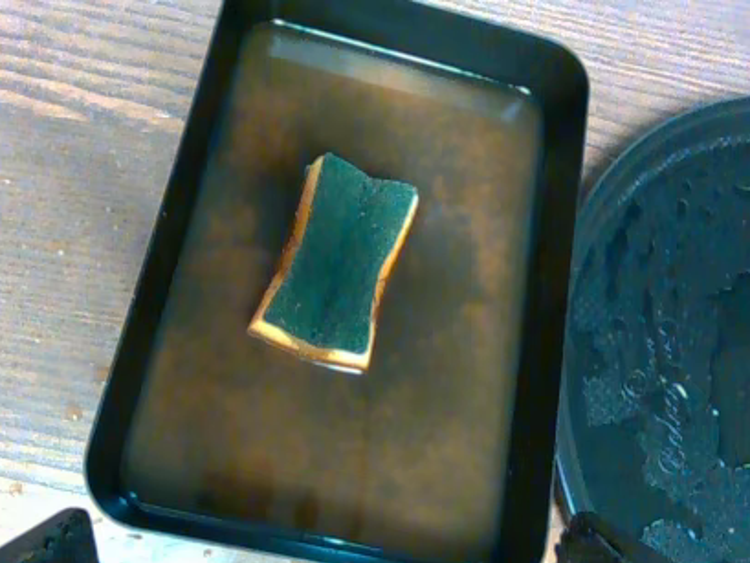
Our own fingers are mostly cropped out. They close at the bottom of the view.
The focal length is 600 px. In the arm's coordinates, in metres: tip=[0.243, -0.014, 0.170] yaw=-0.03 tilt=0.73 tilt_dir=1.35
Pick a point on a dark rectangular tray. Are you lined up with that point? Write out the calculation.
Dark rectangular tray: pixel (400, 26)
Where the gripper would land if it went straight down: (262, 509)
Gap right in the image ~ 0.063 m
Gap up in the image ~ 0.244 m
Image right, in the arm's axes = (cos(yaw), sin(yaw)) = (cos(-0.03), sin(-0.03)) = (1.000, -0.030)
Image up, in the arm's axes = (-sin(yaw), cos(yaw)) = (0.030, 1.000)
Move = gap right * image right + gap up * image up = 0.063 * (1.000, -0.030) + 0.244 * (0.030, 1.000) = (0.070, 0.242) m
New position = tip + move = (0.243, -0.014) + (0.070, 0.242) = (0.313, 0.228) m
Length of the move = sqrt(0.070**2 + 0.242**2) = 0.252 m
Lined up (within 0.02 m)? 0.252 >= 0.02, so no
